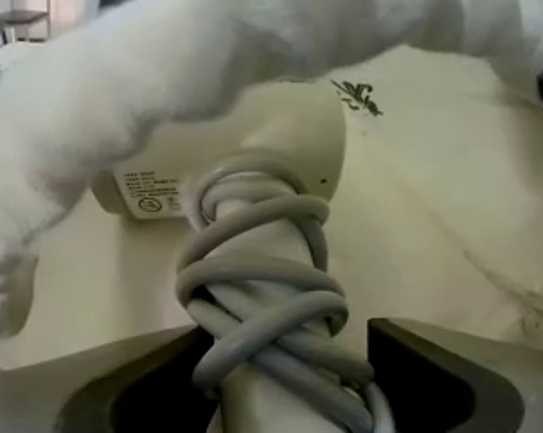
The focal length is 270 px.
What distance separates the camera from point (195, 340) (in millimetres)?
77

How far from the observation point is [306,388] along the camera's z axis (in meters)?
0.069

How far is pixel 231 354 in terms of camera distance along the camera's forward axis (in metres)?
0.070

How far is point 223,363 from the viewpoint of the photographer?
0.069 metres

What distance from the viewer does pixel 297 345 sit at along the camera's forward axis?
7.4 centimetres

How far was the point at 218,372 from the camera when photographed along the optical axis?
0.226 ft

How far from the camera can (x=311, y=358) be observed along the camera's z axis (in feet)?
0.241

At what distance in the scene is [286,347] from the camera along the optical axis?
0.074 m
